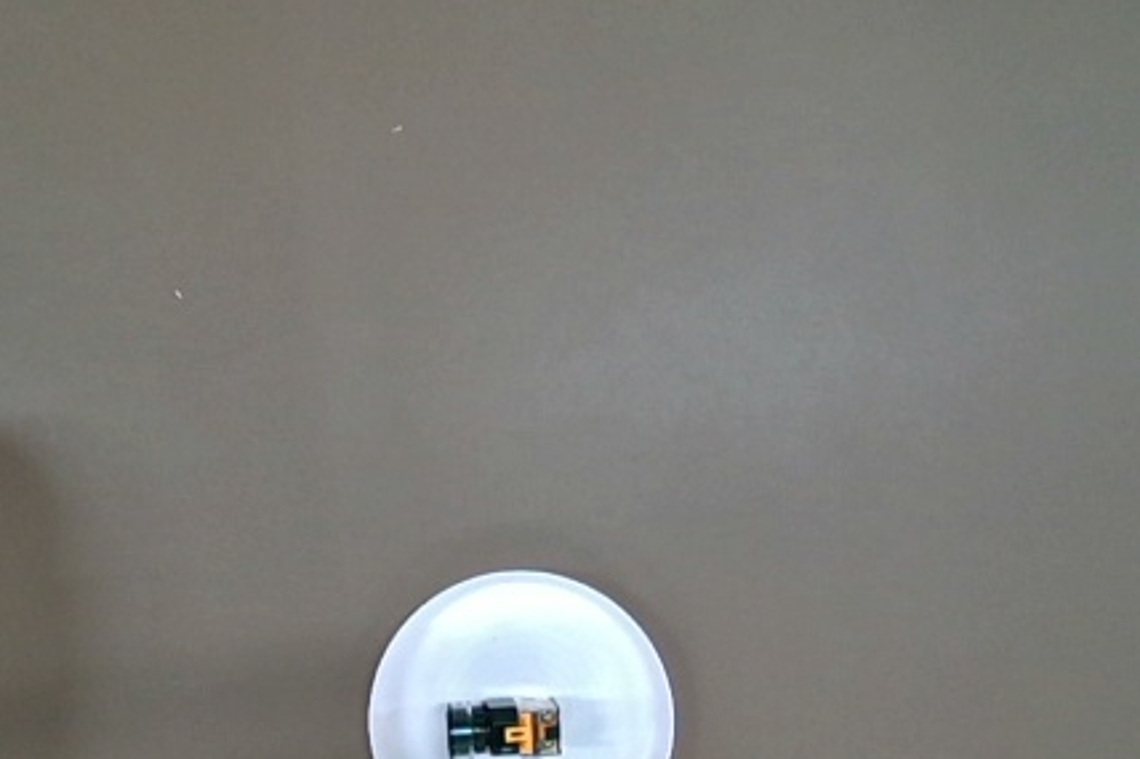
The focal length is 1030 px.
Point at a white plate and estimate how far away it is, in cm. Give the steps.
Pixel: (526, 635)
Edges: (368, 723), (672, 723)
Span in the image = 672 − 368 = 304 px
Actual span ≈ 18.5 cm
Distance = focal length × actual span / span in the image = 1030 × 18.5 / 304 = 62.7 cm
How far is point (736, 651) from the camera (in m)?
0.635
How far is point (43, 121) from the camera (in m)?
0.631
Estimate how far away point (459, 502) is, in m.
0.635
